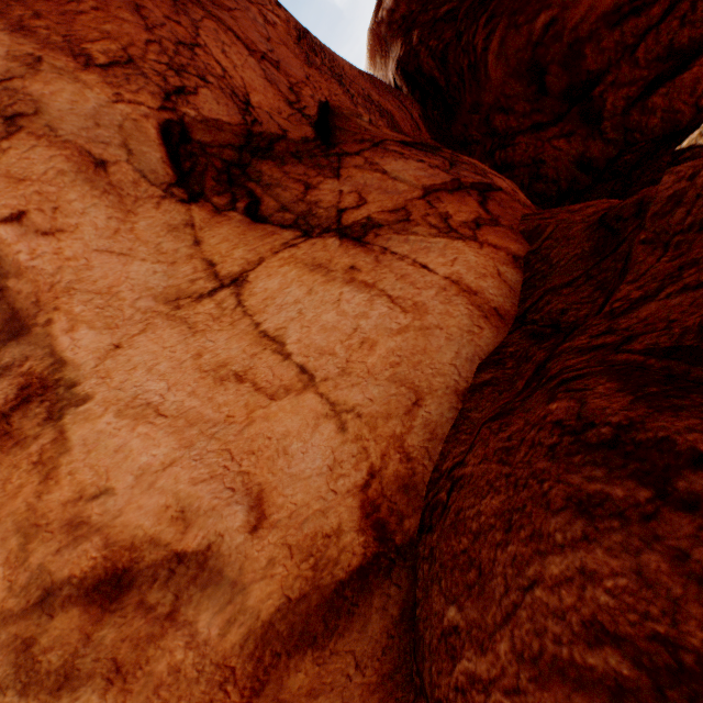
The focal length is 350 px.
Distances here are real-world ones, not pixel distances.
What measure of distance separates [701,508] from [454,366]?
2.55m

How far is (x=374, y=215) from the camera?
489 centimetres

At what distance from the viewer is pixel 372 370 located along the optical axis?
369 centimetres

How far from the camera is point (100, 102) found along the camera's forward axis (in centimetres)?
458

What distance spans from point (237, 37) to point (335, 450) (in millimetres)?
8069

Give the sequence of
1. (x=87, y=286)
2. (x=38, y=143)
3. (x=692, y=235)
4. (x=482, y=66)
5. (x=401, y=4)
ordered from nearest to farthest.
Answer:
1. (x=692, y=235)
2. (x=87, y=286)
3. (x=38, y=143)
4. (x=482, y=66)
5. (x=401, y=4)

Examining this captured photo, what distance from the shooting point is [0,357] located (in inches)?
136

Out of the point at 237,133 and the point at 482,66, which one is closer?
the point at 237,133

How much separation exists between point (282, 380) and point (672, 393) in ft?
9.61

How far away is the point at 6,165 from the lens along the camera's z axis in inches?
155

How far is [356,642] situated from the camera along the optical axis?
3031 millimetres

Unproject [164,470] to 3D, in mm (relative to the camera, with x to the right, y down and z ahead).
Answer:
(-1648, 1049, 3094)

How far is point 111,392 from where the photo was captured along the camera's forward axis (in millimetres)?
3381

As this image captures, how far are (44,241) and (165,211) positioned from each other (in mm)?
1313

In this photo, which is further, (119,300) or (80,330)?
(119,300)

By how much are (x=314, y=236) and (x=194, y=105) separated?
10.2 ft

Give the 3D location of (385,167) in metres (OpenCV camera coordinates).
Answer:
(0.56, -3.07, 5.87)

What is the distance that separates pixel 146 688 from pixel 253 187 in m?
5.75

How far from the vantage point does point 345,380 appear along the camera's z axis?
3648 mm

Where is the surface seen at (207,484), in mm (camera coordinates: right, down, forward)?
(-1281, 1184, 3117)

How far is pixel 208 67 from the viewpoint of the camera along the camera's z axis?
5.88 meters

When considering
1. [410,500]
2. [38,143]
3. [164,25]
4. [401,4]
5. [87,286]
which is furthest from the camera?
[401,4]
